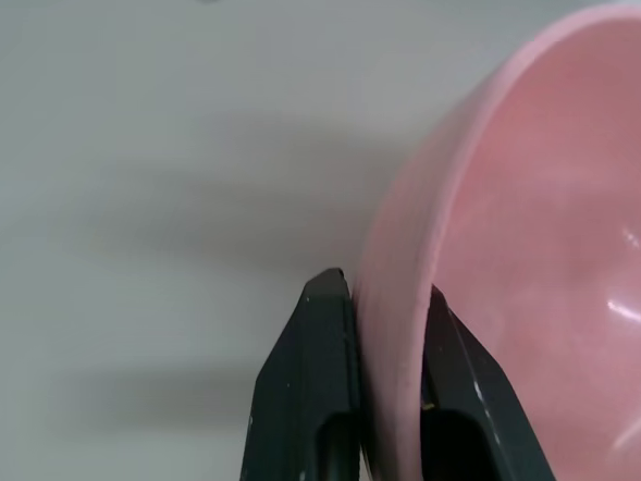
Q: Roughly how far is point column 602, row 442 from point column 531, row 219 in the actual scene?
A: 3.1 inches
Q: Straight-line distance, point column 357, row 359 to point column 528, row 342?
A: 3.6 inches
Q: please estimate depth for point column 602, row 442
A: 5.5 inches
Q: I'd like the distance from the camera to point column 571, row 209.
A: 5.2 inches
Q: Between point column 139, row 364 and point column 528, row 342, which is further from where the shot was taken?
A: Point column 528, row 342
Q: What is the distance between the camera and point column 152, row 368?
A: 4.0 inches
